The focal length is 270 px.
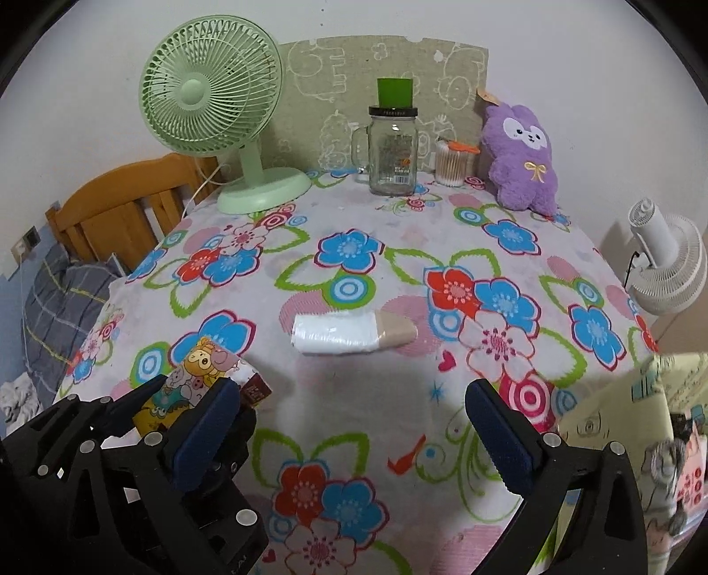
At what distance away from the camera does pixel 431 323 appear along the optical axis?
220 mm

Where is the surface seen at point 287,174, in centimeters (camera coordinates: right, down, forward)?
(-11.8, -23.6, 44.8)

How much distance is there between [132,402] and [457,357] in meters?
0.218

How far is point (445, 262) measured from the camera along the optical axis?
0.910 feet

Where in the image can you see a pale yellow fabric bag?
(641, 442)

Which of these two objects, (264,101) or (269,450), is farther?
(264,101)

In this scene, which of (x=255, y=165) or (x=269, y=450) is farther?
(x=255, y=165)

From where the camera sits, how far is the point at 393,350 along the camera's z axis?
0.204 m

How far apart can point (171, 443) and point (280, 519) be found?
103 millimetres

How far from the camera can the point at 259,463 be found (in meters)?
0.146

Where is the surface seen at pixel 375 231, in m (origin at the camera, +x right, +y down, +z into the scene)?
(0.028, -0.088, 0.325)

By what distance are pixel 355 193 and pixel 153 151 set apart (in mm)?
535

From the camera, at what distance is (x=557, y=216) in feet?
1.199

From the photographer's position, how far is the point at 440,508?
121 millimetres

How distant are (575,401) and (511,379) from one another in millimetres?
65

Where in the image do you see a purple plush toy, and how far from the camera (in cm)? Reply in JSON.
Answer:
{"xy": [522, 155], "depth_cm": 32.7}

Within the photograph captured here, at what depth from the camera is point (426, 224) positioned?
0.333m

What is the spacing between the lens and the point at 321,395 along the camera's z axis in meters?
0.181

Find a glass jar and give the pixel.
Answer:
[392, 155]

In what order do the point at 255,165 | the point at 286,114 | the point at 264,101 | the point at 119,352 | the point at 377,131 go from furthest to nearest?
the point at 286,114, the point at 255,165, the point at 377,131, the point at 264,101, the point at 119,352
